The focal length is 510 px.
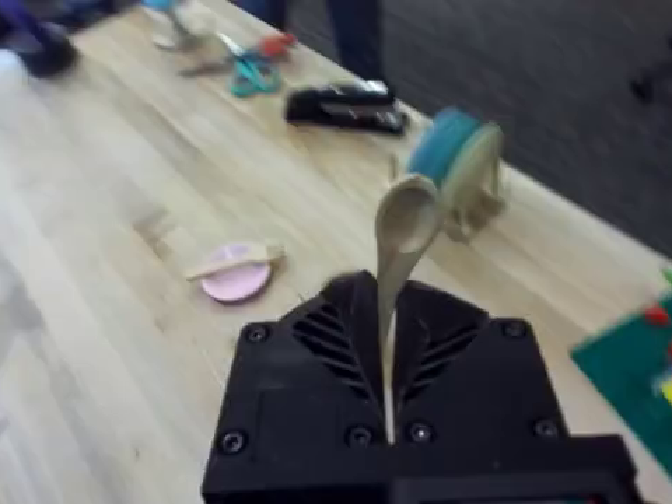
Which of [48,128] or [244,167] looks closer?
[244,167]

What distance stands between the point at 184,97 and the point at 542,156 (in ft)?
4.61

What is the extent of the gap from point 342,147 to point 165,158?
0.824 ft

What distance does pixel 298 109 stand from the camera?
738 millimetres

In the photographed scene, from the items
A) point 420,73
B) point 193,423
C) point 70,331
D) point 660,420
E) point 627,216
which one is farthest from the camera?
point 420,73

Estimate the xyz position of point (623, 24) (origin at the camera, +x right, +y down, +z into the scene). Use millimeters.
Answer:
(1307, -1038, 2206)

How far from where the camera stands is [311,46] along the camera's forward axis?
7.845 ft

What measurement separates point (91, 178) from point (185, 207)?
16.2cm

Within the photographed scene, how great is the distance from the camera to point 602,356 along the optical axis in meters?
0.48

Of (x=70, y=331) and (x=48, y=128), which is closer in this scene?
(x=70, y=331)

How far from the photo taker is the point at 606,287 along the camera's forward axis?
0.52m

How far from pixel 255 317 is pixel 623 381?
0.38m

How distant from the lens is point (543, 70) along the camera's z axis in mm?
2093

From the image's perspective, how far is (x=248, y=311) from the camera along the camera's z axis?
57.2 centimetres

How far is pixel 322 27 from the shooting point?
2.48 m

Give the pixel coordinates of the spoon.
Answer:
(402,240)

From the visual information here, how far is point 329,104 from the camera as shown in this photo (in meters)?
0.72

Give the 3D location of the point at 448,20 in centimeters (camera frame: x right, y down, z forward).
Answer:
(53.9, -111.0, 239.6)
